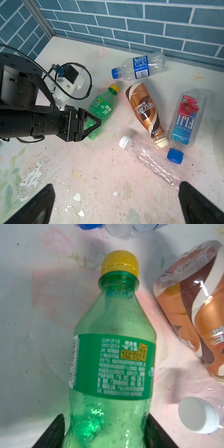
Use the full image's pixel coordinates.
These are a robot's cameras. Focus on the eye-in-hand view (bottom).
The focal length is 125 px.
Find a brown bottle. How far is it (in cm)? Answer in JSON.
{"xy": [200, 317], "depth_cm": 10.9}
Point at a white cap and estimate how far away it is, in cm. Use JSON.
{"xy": [198, 415], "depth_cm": 12.6}
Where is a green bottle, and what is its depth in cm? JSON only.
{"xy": [113, 344], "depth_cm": 7.0}
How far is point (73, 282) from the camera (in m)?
0.122
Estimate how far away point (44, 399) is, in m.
0.110
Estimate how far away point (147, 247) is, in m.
0.155
